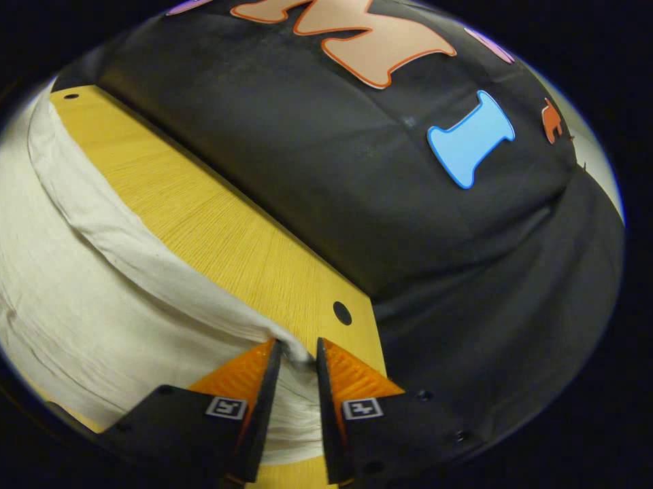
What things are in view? Gripper fingers, pale cloth, yellow wooden surface, black cloth, colourful cutouts.
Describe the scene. A gripper with orange and black fingers is holding the edge of a pale cloth over a yellow wooden surface. Behind it hangs a black cloth decorated with colourful letter-like cutouts.
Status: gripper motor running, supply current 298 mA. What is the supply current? The supply current is 298 mA.
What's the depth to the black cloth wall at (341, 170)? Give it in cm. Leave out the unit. 31.1
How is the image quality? Slightly soft, with fisheye distortion and dark corners.
